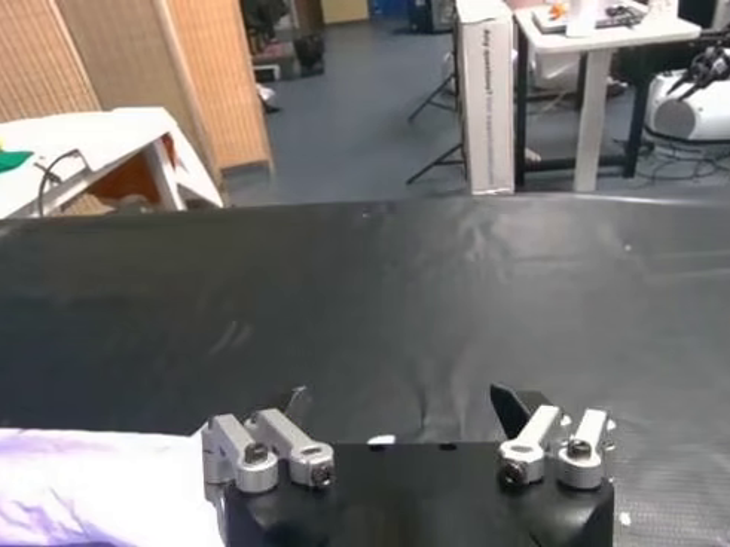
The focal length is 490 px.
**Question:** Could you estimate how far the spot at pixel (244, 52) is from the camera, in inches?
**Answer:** 98.1 inches

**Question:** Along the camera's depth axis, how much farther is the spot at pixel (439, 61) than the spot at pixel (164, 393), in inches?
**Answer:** 160.5 inches

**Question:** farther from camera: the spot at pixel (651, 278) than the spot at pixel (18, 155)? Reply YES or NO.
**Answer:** NO

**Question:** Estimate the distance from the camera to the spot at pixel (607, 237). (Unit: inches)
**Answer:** 19.0 inches

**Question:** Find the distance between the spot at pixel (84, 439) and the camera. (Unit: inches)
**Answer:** 13.5 inches

